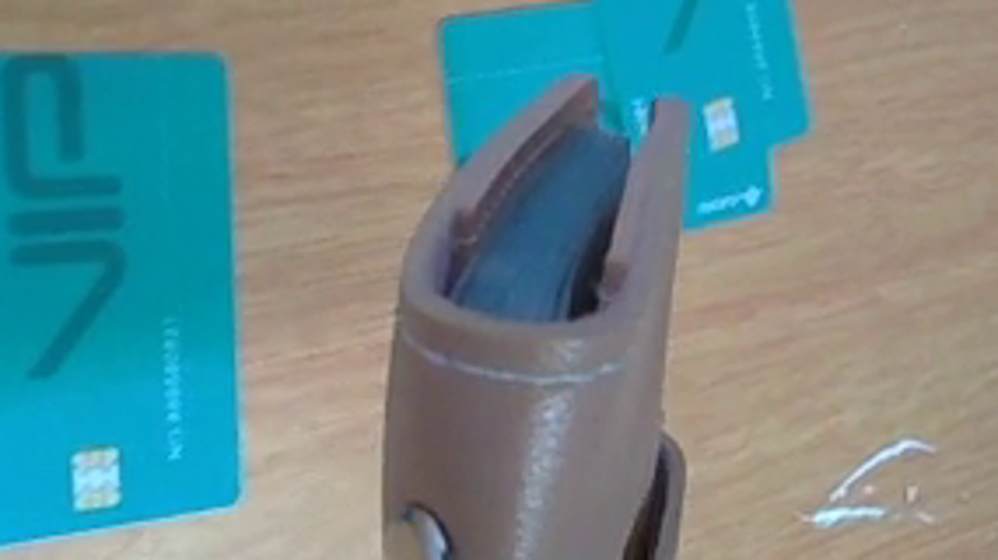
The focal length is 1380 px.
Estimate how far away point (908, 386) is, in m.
0.356
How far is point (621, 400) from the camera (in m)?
0.088
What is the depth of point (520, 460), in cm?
8.0
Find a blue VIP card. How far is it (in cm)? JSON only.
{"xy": [82, 173], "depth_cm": 24.0}
